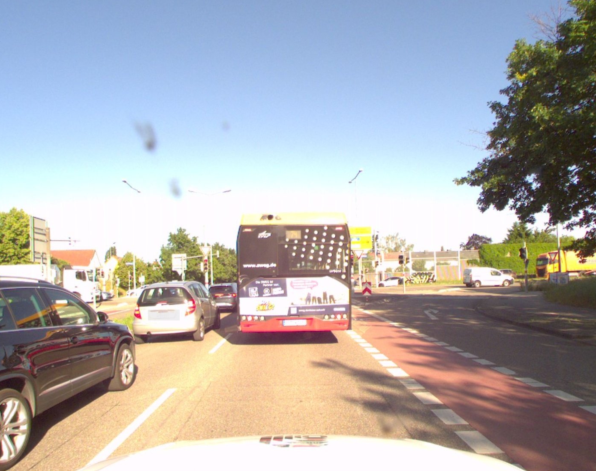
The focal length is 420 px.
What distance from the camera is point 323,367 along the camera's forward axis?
703 cm

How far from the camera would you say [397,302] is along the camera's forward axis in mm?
23803

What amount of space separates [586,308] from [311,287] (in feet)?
38.5

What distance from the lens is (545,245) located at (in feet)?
219

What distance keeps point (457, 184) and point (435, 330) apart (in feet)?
18.3

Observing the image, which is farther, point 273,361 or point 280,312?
point 280,312

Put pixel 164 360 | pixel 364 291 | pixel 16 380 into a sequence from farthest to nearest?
pixel 364 291, pixel 164 360, pixel 16 380

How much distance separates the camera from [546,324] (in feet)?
38.4

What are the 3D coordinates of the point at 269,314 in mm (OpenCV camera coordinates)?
(-625, 1717, 9035)

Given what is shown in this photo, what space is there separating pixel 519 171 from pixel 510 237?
65.5 metres

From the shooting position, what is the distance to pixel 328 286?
9.17 m

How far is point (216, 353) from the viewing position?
8497 millimetres

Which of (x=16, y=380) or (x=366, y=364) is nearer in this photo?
(x=16, y=380)

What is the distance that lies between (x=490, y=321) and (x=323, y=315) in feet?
25.1

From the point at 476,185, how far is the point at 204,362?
39.0 feet

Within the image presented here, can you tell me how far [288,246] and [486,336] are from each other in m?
5.60

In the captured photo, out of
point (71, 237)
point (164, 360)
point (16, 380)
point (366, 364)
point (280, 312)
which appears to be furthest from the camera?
point (71, 237)

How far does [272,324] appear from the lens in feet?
29.6

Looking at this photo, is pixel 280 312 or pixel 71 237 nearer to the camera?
pixel 280 312

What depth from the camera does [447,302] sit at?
75.2ft

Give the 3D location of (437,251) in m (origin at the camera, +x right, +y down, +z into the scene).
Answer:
(21.66, 2.62, 65.33)

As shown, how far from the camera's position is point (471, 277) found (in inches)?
1485

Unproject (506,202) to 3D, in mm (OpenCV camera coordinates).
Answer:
(7298, -1086, 14943)
